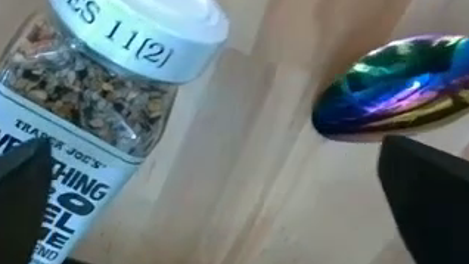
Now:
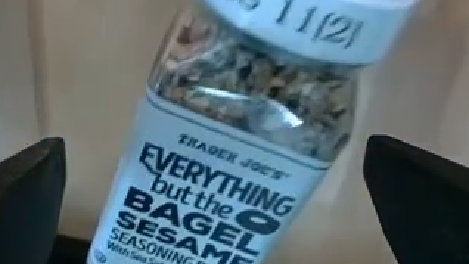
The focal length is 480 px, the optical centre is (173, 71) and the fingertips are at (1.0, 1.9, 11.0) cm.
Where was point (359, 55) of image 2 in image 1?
[169, 75]
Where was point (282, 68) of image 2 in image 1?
[113, 76]
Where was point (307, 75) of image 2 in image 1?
[132, 85]
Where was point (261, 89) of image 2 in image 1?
[94, 90]
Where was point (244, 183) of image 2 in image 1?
[67, 168]
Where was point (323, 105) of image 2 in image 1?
[143, 111]
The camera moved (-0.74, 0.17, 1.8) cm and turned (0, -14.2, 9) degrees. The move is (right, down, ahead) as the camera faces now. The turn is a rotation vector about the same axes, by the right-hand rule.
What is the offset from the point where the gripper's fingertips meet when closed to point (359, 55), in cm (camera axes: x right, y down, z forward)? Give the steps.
In image 1: (169, 75)
Lens distortion: small
Without the rotation = (169, 75) rotated by (0, 14.2, -9) degrees = (290, 66)
Parallax in x = 290 - 359 = -69 px
Pixels from centre = 290 - 173 = 117 px
Depth = (focal length × move right - pixels from centre × move ahead) / parallax = (480 × (-0.74) - 117 × 1.8) / (-69) = (-355.2 - 210.6) / (-69) = -565.8 / (-69) = 8.2 cm
Right of the camera = (x - centre x) × depth / focal length = (359 - 173) × 8.2 / 480 = 3.2 cm
Down from the camera = (y - centre y) × depth / focal length = (55 - 71) × 8.2 / 480 = -0.3 cm
Offset = (right, down, depth) - fingertips = (3.2, -0.3, 8.2) - (1.0, 1.9, 11.0) = (2.2, -2.2, -2.8) cm
Between the fingers? no
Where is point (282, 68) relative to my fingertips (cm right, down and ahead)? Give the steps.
In image 1: (113, 76)
Lens distortion: small
Without the rotation = (113, 76) rotated by (0, 14.2, -9) degrees = (234, 76)
Parallax in x = 234 - 282 = -48 px
Pixels from centre = 234 - 173 = 61 px
Depth = (focal length × move right - pixels from centre × move ahead) / parallax = (480 × (-0.74) - 61 × 1.8) / (-48) = (-355.2 - 109.8) / (-48) = -465 / (-48) = 9.7 cm
Right of the camera = (x - centre x) × depth / focal length = (282 - 173) × 9.7 / 480 = 2.2 cm
Down from the camera = (y - centre y) × depth / focal length = (68 - 71) × 9.7 / 480 = -0.1 cm
Offset = (right, down, depth) - fingertips = (2.2, -0.1, 9.7) - (1.0, 1.9, 11.0) = (1.2, -2.0, -1.3) cm
Between the fingers? no
